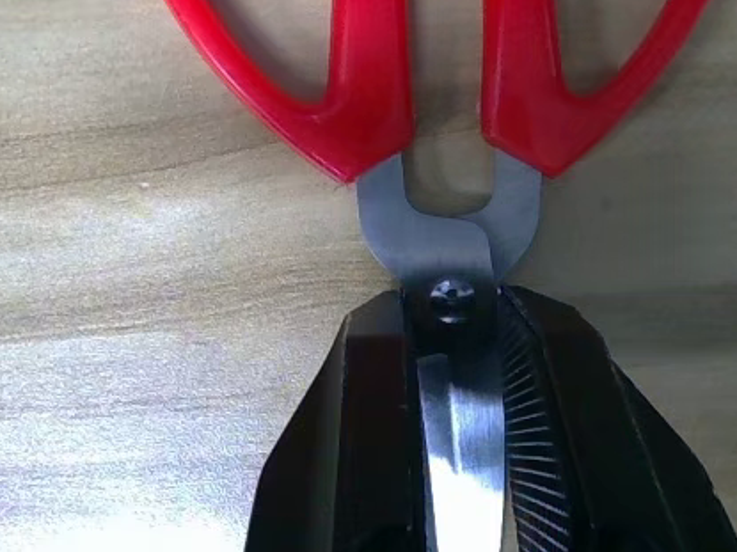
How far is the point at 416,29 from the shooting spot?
102 mm

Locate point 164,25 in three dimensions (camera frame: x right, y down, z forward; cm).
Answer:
(-3.0, -3.7, 10.2)

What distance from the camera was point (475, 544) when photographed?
106mm

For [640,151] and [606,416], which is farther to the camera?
[640,151]

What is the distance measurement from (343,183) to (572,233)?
36 mm

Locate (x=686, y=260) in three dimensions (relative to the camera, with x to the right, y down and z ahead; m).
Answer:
(0.051, -0.003, 0.110)

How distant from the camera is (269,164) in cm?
10.6

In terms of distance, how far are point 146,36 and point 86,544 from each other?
0.08m

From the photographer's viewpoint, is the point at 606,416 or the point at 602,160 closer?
the point at 606,416

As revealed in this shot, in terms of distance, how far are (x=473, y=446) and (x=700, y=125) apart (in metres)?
0.06

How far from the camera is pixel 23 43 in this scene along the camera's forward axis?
0.10m

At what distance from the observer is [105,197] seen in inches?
4.17

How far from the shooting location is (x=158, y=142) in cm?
10.5

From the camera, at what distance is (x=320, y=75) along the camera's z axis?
10.3 centimetres

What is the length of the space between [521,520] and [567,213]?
0.155ft

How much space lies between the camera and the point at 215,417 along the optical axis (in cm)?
11.2

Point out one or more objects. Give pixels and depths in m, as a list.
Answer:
- red-handled scissors [366, 34]: 0.097 m
